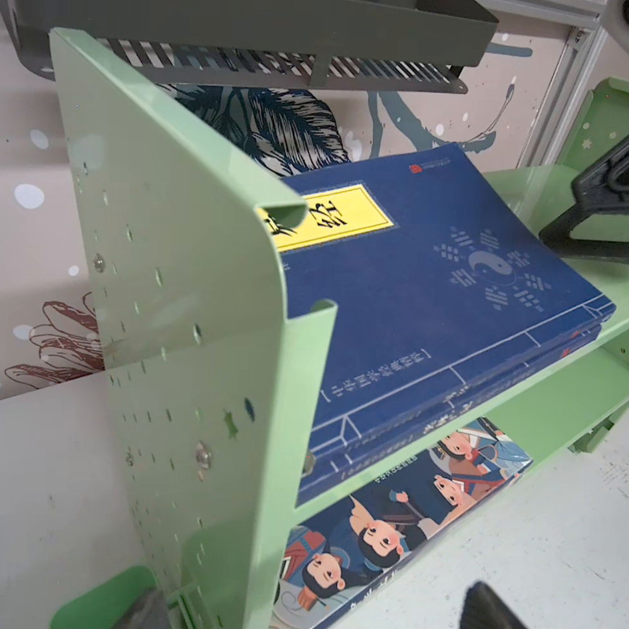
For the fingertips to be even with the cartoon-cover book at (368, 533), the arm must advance 12.9 centimeters.
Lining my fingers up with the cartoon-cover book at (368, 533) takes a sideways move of 3.7 centimeters to the right.
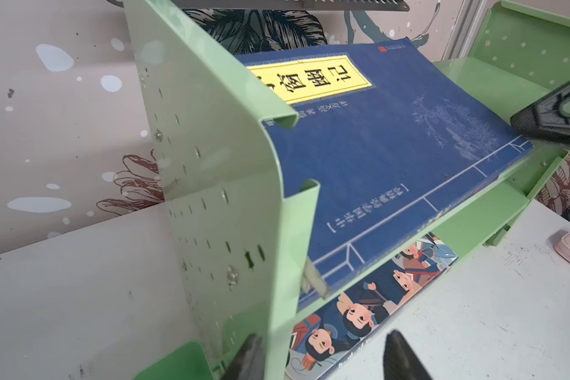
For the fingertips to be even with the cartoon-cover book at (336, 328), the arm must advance 10.8 centimeters.
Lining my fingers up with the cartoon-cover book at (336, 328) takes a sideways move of 1.5 centimeters to the right.
